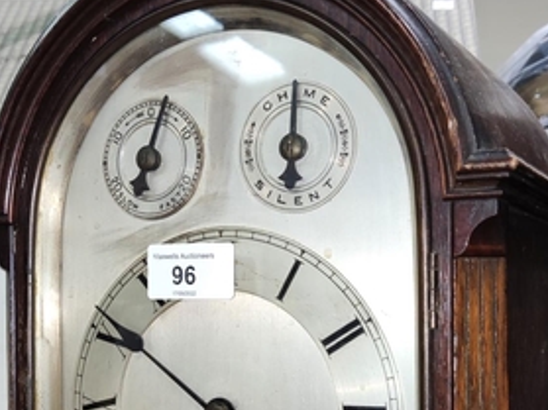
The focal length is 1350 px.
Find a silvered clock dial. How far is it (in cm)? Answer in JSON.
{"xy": [250, 377], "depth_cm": 54.0}
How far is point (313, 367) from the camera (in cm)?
52.9
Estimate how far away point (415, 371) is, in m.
0.508
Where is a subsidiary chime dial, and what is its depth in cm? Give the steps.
Pixel: (297, 146)
Endpoints: (281, 208), (317, 83)
Size in pixels = √((317 − 281)² + (208 − 83)²) = 130 px
Real size ≈ 5.1 cm
Depth = focal length × real size ÷ size in pixels = 1350 × 5.1 ÷ 130 = 53.0 cm
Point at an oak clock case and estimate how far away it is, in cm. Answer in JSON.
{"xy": [285, 409], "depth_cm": 53.4}
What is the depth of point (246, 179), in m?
0.538
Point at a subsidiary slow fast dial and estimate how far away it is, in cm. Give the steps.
Pixel: (154, 157)
Endpoints: (142, 216), (164, 97)
Size in pixels = √((164 − 142)² + (216 − 97)²) = 121 px
Real size ≈ 5.0 cm
Depth = focal length × real size ÷ size in pixels = 1350 × 5.0 ÷ 121 = 55.8 cm
